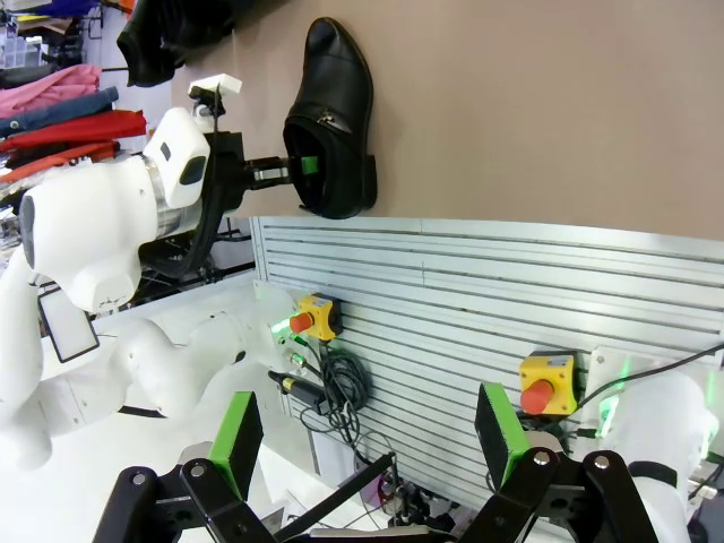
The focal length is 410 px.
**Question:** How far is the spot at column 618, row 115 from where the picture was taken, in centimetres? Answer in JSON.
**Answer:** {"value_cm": 30.5}

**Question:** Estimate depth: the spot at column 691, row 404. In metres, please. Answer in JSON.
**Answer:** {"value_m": 0.390}

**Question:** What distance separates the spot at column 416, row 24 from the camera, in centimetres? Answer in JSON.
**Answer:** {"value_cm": 41.4}

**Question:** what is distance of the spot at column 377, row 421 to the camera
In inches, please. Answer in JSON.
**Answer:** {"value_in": 34.7}

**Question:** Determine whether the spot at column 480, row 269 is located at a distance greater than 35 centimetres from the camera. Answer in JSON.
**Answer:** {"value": true}

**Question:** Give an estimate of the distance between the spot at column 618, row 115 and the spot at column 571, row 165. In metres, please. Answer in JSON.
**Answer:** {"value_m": 0.070}

